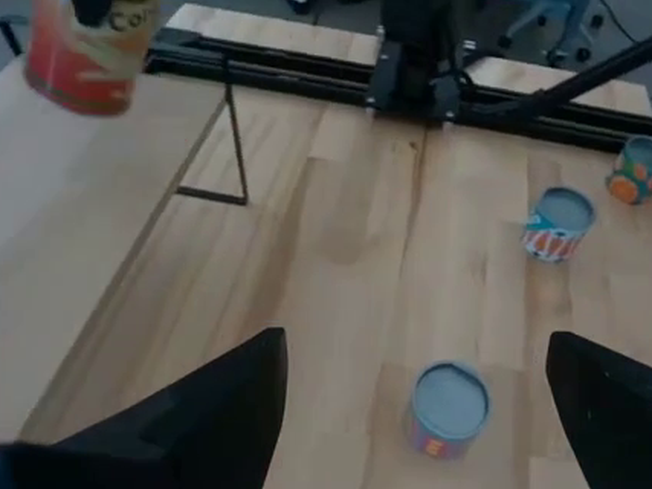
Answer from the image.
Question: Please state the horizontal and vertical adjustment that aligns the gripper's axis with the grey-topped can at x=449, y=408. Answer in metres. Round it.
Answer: 0.04m to the right and 0.18m down

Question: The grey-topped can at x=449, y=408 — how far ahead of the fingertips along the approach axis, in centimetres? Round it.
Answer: 24cm

